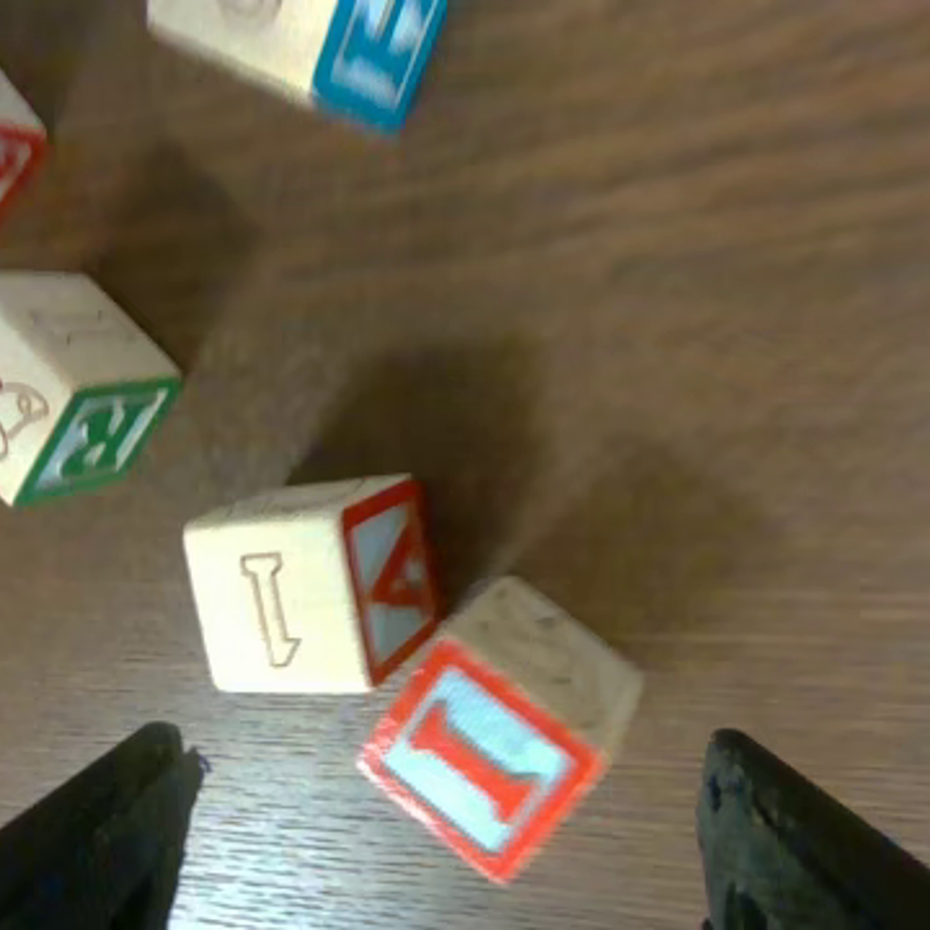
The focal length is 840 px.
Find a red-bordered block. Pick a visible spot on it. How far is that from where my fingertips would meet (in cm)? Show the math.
Where the fingertips would meet: pixel (437, 770), depth ≈ 9.5 cm
Red-bordered block: pixel (479, 763), depth ≈ 12.5 cm
Forward = object depth - fingertip depth = 12.5 - 9.5 = 3.0 cm
Right of the fingertips ≈ 0.6 cm
Down from the fingertips ≈ 1.0 cm
Straight-line distance = √(forward² + right² + down²) = √(3.0² + 0.6² + 1.0²) = 3.2 cm
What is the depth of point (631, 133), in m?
0.131
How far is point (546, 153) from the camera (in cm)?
13.7
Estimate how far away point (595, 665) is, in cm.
14.0
